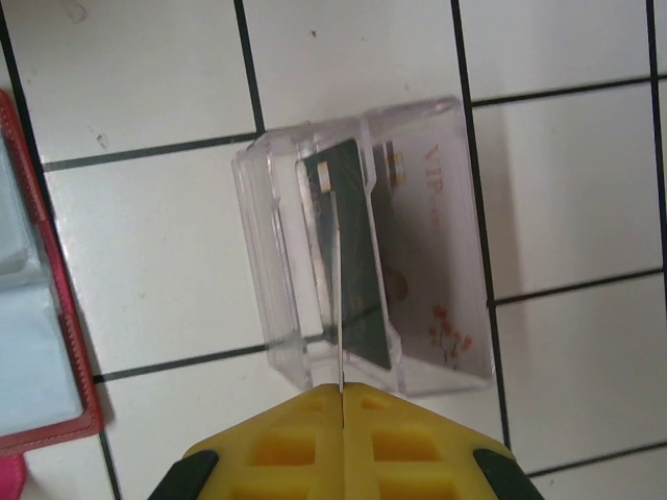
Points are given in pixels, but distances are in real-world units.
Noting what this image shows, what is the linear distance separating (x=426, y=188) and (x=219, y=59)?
113mm

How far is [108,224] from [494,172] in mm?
185

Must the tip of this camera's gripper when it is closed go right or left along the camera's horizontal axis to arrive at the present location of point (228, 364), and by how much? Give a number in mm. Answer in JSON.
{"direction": "left", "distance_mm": 53}

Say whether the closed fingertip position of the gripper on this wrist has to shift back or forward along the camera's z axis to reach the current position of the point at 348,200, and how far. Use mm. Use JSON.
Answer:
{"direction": "forward", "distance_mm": 59}

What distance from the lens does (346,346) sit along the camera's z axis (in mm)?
177

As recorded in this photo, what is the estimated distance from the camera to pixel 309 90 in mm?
190

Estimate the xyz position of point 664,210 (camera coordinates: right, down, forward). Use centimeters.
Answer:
(17.5, -2.3, 21.5)

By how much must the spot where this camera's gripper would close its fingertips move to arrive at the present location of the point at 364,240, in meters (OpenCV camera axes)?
(0.009, -0.040, 0.055)

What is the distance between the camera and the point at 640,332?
0.221 meters

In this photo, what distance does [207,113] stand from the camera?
186mm

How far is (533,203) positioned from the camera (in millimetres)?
207

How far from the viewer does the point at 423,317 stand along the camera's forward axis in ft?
0.522

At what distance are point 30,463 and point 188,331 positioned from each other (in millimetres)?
97

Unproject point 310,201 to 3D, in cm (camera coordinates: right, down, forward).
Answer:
(-1.1, -2.5, 19.1)

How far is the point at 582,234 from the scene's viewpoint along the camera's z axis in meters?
0.212

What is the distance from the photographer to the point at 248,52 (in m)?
0.185

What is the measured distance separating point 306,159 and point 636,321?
0.196 m

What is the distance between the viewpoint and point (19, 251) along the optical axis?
17.6cm

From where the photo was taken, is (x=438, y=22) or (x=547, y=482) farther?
(x=547, y=482)

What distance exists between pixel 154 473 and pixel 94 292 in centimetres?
9.4

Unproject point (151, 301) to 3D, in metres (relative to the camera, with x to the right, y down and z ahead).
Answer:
(-0.085, 0.022, 0.192)

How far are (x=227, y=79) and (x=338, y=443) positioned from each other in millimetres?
170

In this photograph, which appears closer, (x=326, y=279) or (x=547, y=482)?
(x=326, y=279)

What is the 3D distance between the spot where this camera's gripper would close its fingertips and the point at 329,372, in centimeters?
11.4

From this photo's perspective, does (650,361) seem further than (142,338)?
Yes
